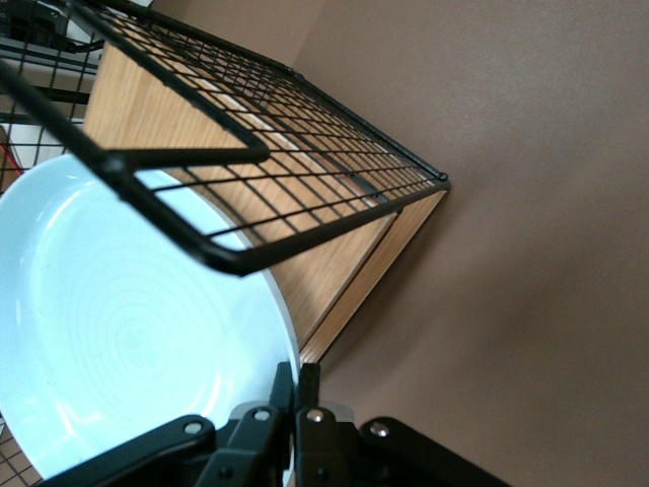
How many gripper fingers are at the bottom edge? There are two gripper fingers at the bottom edge.
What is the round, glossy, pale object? It is a plate.
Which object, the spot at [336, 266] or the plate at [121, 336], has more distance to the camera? the plate
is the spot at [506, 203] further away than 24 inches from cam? no
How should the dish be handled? Grip it firmly but gently by the rim and keep it from knocking against the wire rack.
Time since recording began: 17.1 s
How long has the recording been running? 17.1 seconds
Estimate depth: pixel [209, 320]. 6.9 inches
